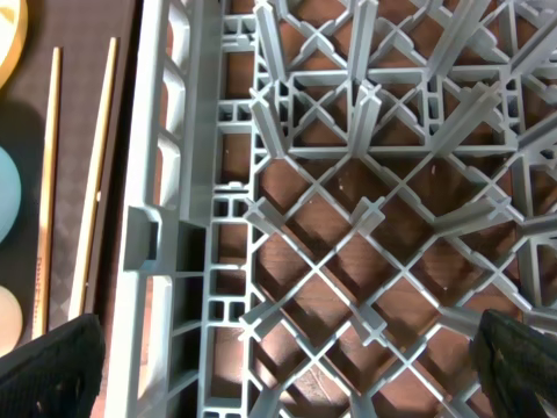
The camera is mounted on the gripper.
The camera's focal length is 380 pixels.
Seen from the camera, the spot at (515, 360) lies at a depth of 3.1 inches.
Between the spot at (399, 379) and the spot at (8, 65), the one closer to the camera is the spot at (399, 379).
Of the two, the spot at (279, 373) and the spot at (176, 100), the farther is the spot at (279, 373).
